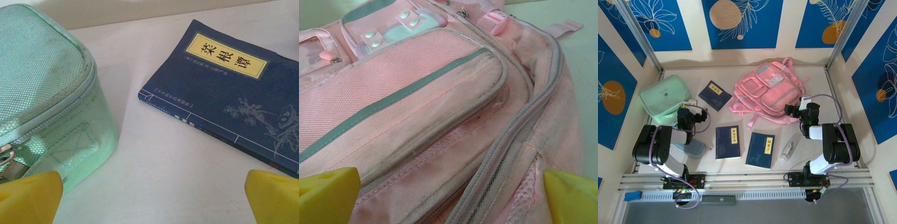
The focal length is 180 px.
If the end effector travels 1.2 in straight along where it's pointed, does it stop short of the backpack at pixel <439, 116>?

yep

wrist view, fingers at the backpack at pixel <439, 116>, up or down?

up

